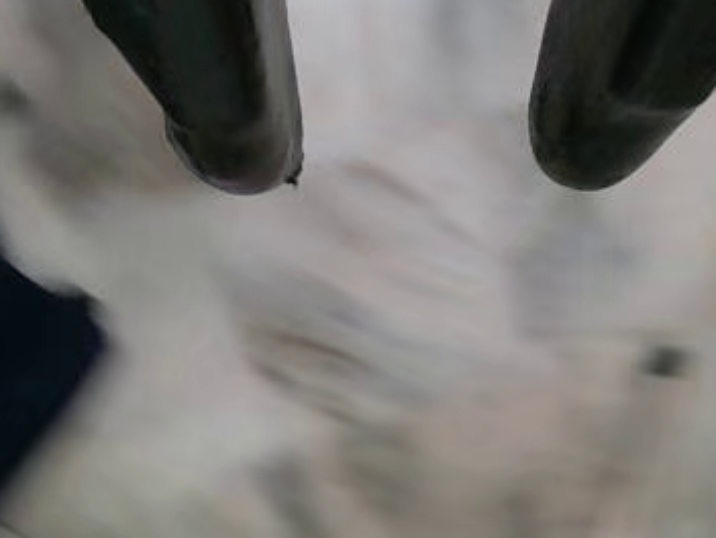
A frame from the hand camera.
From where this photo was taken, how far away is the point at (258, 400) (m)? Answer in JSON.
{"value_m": 0.980}

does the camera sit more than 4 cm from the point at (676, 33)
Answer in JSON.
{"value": true}

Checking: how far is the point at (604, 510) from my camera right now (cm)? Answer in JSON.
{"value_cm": 96.3}

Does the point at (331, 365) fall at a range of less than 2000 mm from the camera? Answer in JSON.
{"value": true}

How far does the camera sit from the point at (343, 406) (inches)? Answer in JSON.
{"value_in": 37.7}

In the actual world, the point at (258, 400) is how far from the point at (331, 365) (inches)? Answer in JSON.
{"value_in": 4.4}

